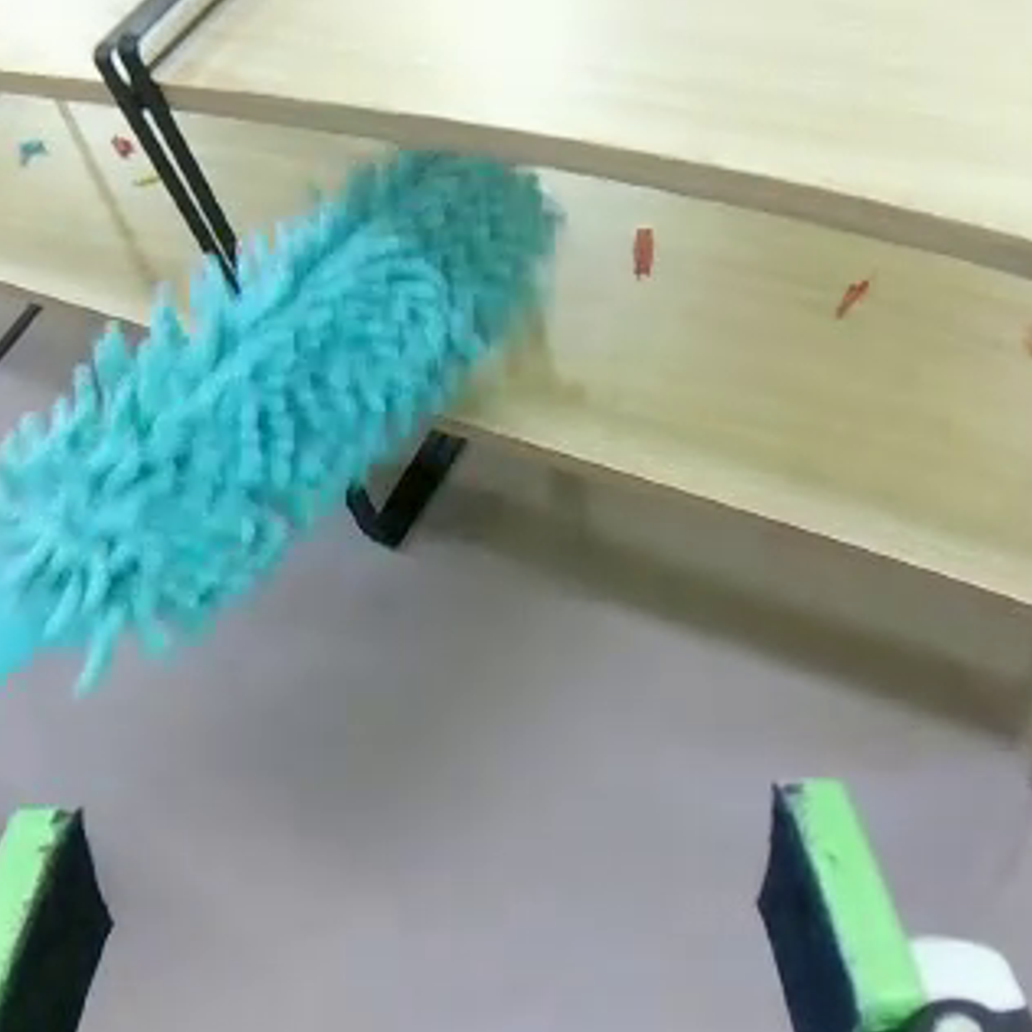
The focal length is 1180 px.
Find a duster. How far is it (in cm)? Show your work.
Pixel: (272, 380)
Endpoints: (49, 409), (224, 603)
Span in the image = √((224 - 49)² + (603 - 409)²) = 261 px
True span ≈ 10.0 cm
Depth = focal length · true span / span in the image = 1180 · 10.0 / 261 = 45.2 cm
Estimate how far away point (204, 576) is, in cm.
43.5
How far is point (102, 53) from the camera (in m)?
0.425
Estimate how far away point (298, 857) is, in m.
0.604
